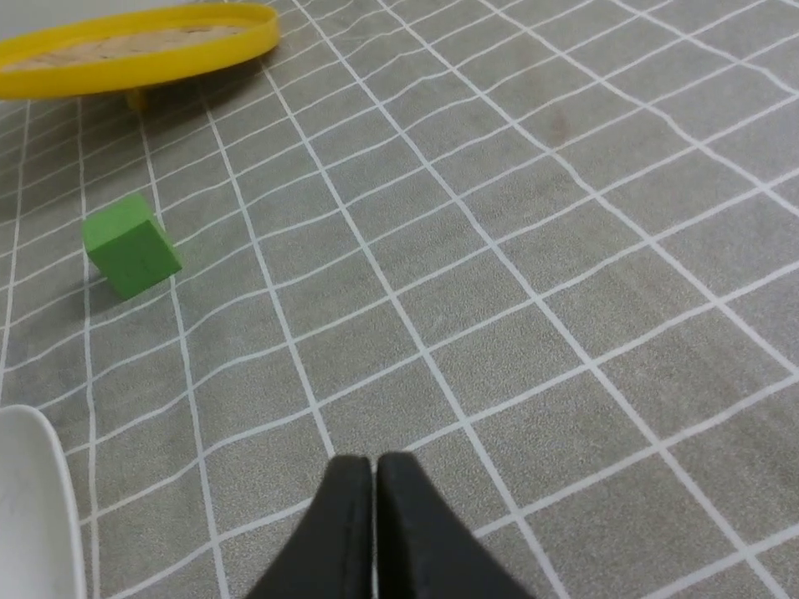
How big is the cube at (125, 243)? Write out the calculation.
Actual span ≈ 4.8 cm
Edge pixels: (106, 207), (149, 287)
Span in pixels = √((149 − 106)² + (287 − 207)²) = 91 px
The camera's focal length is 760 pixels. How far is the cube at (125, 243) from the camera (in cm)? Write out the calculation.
Depth = focal length × actual span / span in pixels = 760 × 4.8 / 91 = 40.1 cm
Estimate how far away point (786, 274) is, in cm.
26.5
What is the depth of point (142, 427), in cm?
32.8
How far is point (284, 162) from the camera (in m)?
0.445
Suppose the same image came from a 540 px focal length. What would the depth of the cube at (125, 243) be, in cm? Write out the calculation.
Depth = focal length × actual span / span in pixels = 540 × 4.8 / 91 = 28.5 cm
